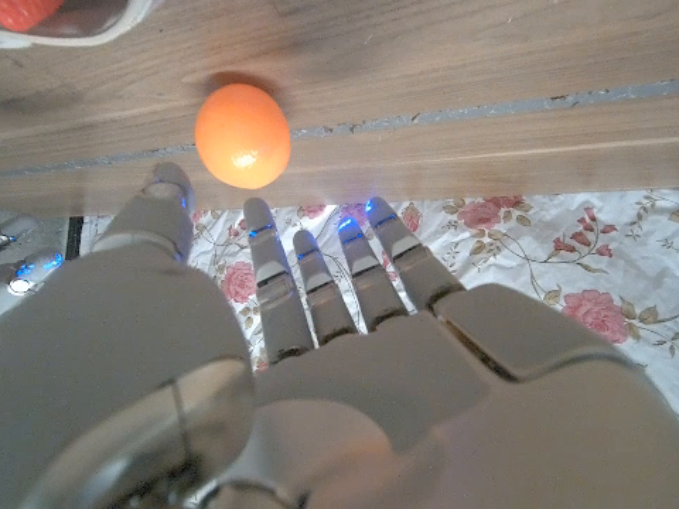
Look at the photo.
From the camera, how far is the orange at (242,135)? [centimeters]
Somewhere near 22.8 cm.
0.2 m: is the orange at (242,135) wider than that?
nope
